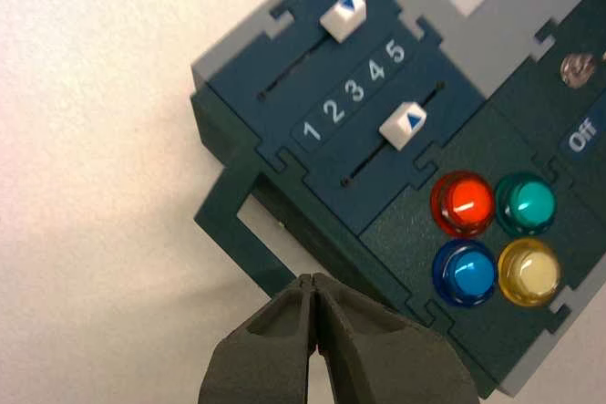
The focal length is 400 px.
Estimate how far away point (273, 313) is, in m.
0.101
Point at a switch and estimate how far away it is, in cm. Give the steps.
Location: (577, 69)
Opposite edges: (559, 71), (594, 71)
Apparent span = 594 - 559 = 35 px
Real span ~ 1.9 cm
Distance from the camera = focal length * real span / apparent span = 400 * 1.9 / 35 = 21.7 cm
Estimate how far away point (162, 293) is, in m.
0.252
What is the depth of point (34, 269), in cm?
24.2
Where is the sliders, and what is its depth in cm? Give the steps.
Location: (402, 124)
Opposite edges: (387, 140), (421, 106)
Apparent span = sqrt((421 - 387)**2 + (140 - 106)**2) = 48 px
Real span ~ 2.1 cm
Distance from the camera = focal length * real span / apparent span = 400 * 2.1 / 48 = 17.5 cm
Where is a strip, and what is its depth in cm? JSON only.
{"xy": [353, 89], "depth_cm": 19.1}
